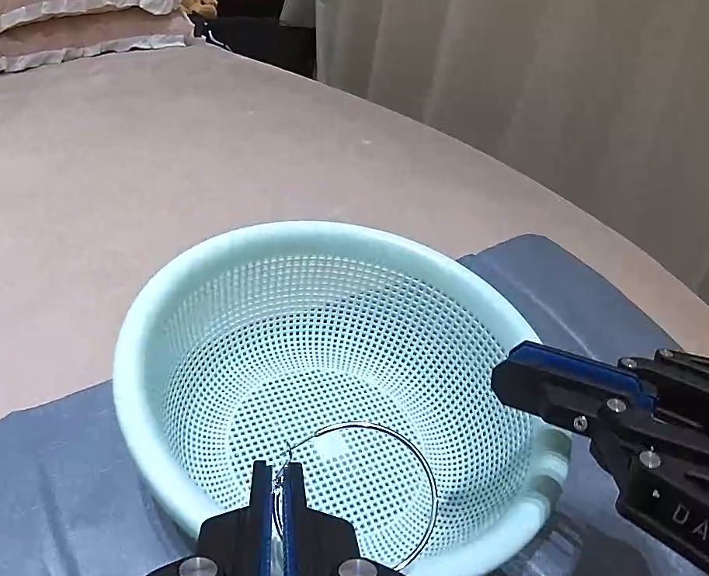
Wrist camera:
Depth to pixel 349,472, please. Give it in centimeters. A rough figure will do. Reply in plain English.
The camera is 24 centimetres from pixel 349,472.
Check: pixel 276,302 nearer than 16 centimetres to camera? Answer yes or no.
no
Seen from the camera, which is farther off, pixel 216,432 or pixel 8,75? Reply in plain English.
My answer is pixel 8,75.
How far back from the lens is pixel 525,139, in centimeters? A rough figure will do. Reply in plain English.
118 centimetres from the camera.
does the camera sit more than 68 centimetres from pixel 523,116
Answer yes or no.
yes
I'd like the distance from the camera to pixel 19,3. Give it in centimeters. A rough figure will do. Reply in plain English.
Somewhere near 80 centimetres.
distance from pixel 216,432 to pixel 525,139, in centimeters? A rough figure will do. Reply in plain English.
The distance is about 119 centimetres.
